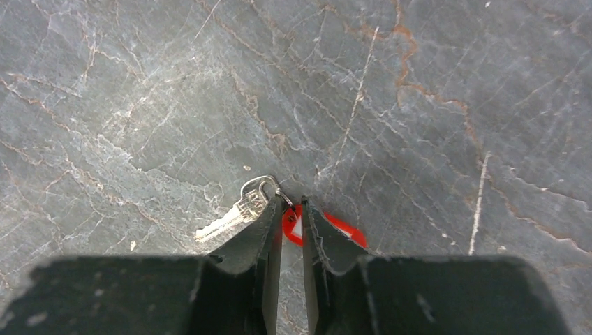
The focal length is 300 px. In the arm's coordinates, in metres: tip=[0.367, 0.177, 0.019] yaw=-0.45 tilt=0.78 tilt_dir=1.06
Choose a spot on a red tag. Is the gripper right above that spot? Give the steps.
Red tag: at (290, 220)
Spot straight below the gripper: (290, 198)
Offset right in the picture ≈ 0.000 m
Offset up in the picture ≈ -0.011 m
Picture right, in the arm's axes = (cos(yaw), sin(yaw)) = (cos(-0.45), sin(-0.45)) = (0.900, -0.435)
Picture up, in the arm's axes = (-sin(yaw), cos(yaw)) = (0.435, 0.900)
Move = offset right * picture right + offset up * picture up = 0.000 * (0.900, -0.435) + (-0.011) * (0.435, 0.900) = (-0.005, -0.010) m
Goal = tip + move = (0.367, 0.177) + (-0.005, -0.010) = (0.362, 0.167) m
Length of the move = sqrt((-0.005)^2 + (-0.010)^2) = 0.011 m
Lined up (within 0.02 m)? 0.011 < 0.02, so yes
